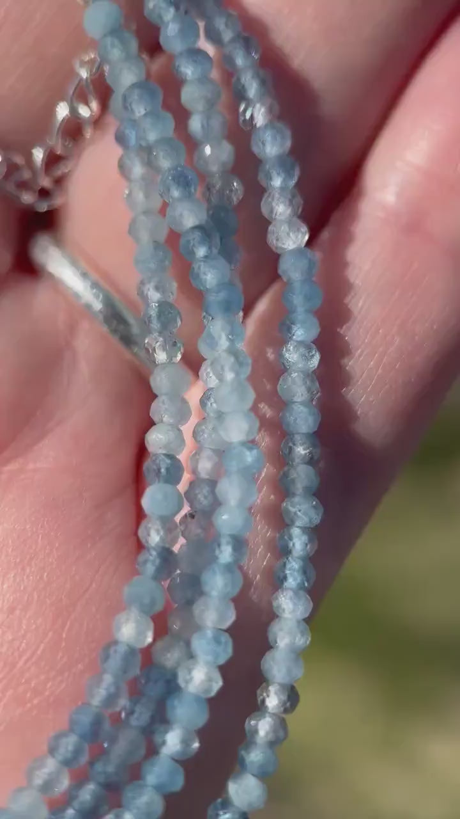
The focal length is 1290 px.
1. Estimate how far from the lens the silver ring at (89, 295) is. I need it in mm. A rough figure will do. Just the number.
110
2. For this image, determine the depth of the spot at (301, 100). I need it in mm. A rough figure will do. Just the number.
110
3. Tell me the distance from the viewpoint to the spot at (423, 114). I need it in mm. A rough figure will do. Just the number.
111
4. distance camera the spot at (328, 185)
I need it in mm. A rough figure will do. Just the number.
114
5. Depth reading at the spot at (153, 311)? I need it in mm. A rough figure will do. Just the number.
103
